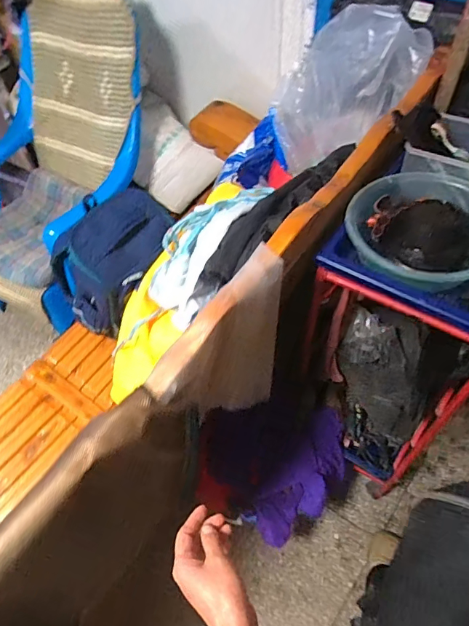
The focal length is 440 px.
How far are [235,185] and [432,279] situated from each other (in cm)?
62.9

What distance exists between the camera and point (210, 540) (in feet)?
1.469

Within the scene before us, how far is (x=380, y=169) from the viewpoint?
31.64 inches

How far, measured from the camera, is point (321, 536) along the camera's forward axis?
1.237 meters

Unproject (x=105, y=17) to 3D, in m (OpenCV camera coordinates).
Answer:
(-0.395, -0.875, 1.345)

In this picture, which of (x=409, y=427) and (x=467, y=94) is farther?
(x=409, y=427)

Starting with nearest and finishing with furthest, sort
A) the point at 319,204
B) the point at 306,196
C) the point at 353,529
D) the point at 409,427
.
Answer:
the point at 319,204 → the point at 306,196 → the point at 409,427 → the point at 353,529

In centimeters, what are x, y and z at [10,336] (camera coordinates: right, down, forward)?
(-92.5, 10.2, 170.7)

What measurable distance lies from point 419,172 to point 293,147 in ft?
1.176

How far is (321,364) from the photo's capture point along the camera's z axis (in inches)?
41.05

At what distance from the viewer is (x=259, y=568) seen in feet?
3.878

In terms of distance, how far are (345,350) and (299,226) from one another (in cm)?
41.4

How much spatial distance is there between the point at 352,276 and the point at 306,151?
466 mm

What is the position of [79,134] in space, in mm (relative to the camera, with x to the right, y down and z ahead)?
(-566, -635, 1578)

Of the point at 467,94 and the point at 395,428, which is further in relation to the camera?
the point at 395,428

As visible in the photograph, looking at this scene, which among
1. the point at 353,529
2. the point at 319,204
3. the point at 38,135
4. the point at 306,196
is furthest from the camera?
the point at 38,135

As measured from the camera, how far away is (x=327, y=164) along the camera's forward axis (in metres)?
0.967

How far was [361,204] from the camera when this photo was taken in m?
0.774

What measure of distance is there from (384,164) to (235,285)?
1.261 ft

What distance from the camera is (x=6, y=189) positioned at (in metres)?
2.280

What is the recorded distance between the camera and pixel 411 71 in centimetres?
93.9

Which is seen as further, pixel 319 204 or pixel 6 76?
pixel 6 76

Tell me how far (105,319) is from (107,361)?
15.2 centimetres
